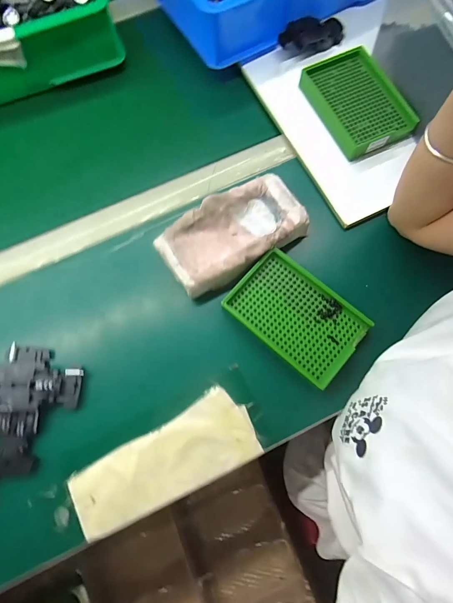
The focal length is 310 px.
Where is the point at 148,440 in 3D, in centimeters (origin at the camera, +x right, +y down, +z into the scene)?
(-8.0, 14.4, 31.7)

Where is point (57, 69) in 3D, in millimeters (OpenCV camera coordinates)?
(-236, -325, 429)

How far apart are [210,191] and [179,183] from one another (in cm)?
4.2

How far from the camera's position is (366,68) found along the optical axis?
1.327ft

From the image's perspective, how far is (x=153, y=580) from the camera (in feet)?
1.579

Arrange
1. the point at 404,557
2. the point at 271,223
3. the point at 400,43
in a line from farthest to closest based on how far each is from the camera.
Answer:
the point at 400,43 → the point at 271,223 → the point at 404,557

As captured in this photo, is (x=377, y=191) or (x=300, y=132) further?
(x=300, y=132)

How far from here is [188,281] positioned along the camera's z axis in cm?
33.1

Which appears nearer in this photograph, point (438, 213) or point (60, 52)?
point (438, 213)

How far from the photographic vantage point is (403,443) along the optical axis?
181mm

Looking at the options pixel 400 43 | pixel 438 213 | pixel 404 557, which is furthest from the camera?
pixel 400 43

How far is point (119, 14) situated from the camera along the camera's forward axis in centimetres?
49.3

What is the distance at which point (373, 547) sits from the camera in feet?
0.534

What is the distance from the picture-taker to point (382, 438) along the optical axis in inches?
7.80

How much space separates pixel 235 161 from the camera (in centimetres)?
40.7

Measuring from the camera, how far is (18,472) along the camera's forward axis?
31.1 centimetres

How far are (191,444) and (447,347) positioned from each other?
0.246 metres

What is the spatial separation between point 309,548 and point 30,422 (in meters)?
0.433

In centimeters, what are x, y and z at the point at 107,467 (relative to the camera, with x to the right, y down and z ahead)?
(-12.1, 16.9, 31.3)

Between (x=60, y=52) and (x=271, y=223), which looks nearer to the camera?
(x=271, y=223)

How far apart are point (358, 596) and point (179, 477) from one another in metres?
0.182

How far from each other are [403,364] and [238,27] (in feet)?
1.440

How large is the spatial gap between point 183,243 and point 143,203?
3.76 inches
